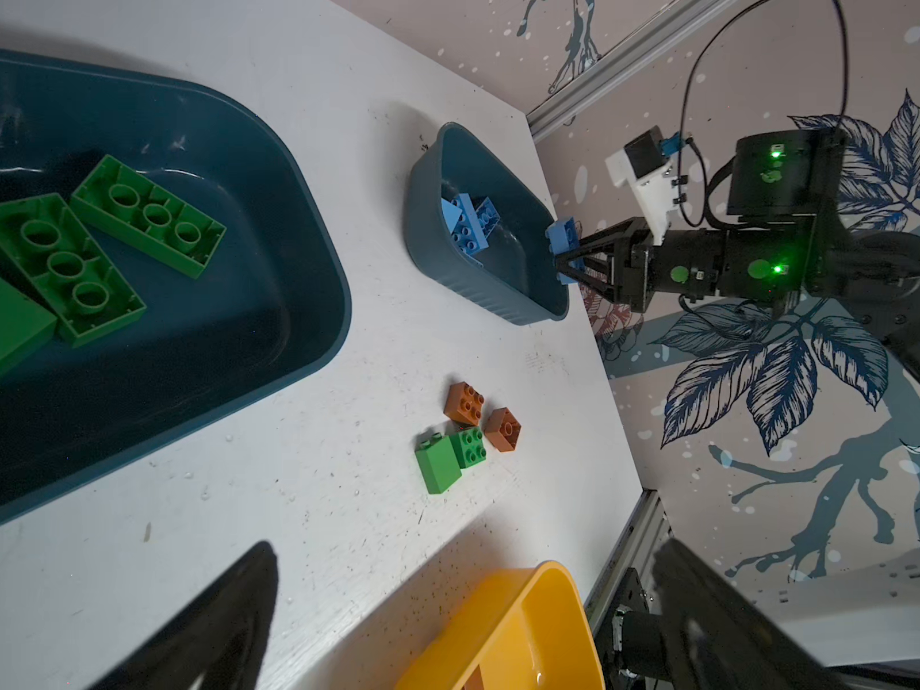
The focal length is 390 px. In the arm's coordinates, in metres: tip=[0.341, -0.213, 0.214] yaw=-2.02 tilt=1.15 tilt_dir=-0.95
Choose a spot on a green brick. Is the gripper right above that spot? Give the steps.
Green brick: at (117, 202)
Going straight down, the gripper lands at: (197, 552)
Error right in the image ≈ -0.089 m
Error up in the image ≈ 0.158 m
Image right, in the arm's axes = (cos(yaw), sin(yaw)) = (cos(-2.02), sin(-2.02)) = (-0.434, -0.901)
Image up, in the arm's axes = (-sin(yaw), cos(yaw)) = (0.901, -0.434)
Move = error right × image right + error up × image up = -0.089 × (-0.434, -0.901) + 0.158 × (0.901, -0.434) = (0.181, 0.012) m
Target = tip + move = (0.341, -0.213) + (0.181, 0.012) = (0.522, -0.201) m
Distance to move = √(0.181² + 0.012²) = 0.181 m
Lined up (within 0.02 m)? 0.181 ≥ 0.02, so no
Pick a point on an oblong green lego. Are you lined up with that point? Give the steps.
Oblong green lego: at (32, 233)
Going straight down, the gripper lands at: (197, 552)
Error right in the image ≈ -0.112 m
Error up in the image ≈ 0.128 m
Image right, in the arm's axes = (cos(yaw), sin(yaw)) = (cos(-2.02), sin(-2.02)) = (-0.434, -0.901)
Image up, in the arm's axes = (-sin(yaw), cos(yaw)) = (0.901, -0.434)
Move = error right × image right + error up × image up = -0.112 × (-0.434, -0.901) + 0.128 × (0.901, -0.434) = (0.164, 0.045) m
Target = tip + move = (0.341, -0.213) + (0.164, 0.045) = (0.505, -0.168) m
Distance to move = √(0.164² + 0.045²) = 0.170 m
Lined up (within 0.02 m)? 0.170 ≥ 0.02, so no
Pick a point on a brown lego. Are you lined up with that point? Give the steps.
Brown lego: at (503, 429)
Going straight down, the gripper lands at: (197, 552)
Error right in the image ≈ 0.254 m
Error up in the image ≈ 0.105 m
Image right, in the arm's axes = (cos(yaw), sin(yaw)) = (cos(-2.02), sin(-2.02)) = (-0.434, -0.901)
Image up, in the arm's axes = (-sin(yaw), cos(yaw)) = (0.901, -0.434)
Move = error right × image right + error up × image up = 0.254 × (-0.434, -0.901) + 0.105 × (0.901, -0.434) = (-0.016, -0.274) m
Target = tip + move = (0.341, -0.213) + (-0.016, -0.274) = (0.325, -0.487) m
Distance to move = √((-0.016)² + (-0.274)²) = 0.274 m
Lined up (within 0.02 m)? 0.274 ≥ 0.02, so no
